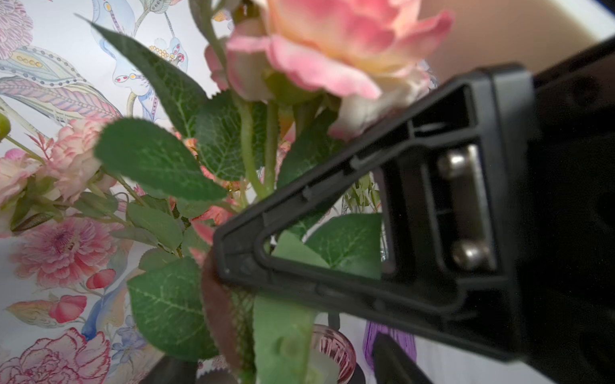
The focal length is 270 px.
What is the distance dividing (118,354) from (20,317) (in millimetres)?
149

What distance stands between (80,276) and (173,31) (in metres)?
0.39

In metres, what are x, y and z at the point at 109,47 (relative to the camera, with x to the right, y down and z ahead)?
(-0.292, -0.200, 0.379)

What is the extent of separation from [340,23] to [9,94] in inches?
18.00

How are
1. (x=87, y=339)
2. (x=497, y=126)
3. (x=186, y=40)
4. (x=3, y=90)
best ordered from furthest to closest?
(x=186, y=40) > (x=87, y=339) > (x=3, y=90) > (x=497, y=126)

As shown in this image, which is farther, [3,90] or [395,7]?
[3,90]

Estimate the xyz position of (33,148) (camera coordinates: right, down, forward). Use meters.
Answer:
(-0.363, -0.054, 0.328)

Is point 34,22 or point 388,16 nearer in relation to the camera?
point 388,16

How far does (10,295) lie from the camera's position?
32.1 centimetres

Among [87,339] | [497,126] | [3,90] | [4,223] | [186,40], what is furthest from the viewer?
[186,40]

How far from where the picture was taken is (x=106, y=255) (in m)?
0.40

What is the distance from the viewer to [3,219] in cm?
20.8

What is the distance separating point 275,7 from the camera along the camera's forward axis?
0.06 metres

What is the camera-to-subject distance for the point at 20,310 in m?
0.33

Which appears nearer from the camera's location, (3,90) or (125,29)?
(3,90)

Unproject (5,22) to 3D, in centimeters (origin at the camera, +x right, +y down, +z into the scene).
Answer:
(-36.7, -19.3, 30.2)

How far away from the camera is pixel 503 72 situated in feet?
0.20

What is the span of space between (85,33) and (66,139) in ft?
0.91

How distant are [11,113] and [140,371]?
0.42 meters

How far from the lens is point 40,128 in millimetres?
331

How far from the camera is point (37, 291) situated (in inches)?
13.36

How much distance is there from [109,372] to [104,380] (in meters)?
0.01

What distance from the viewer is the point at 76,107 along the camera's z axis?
357mm
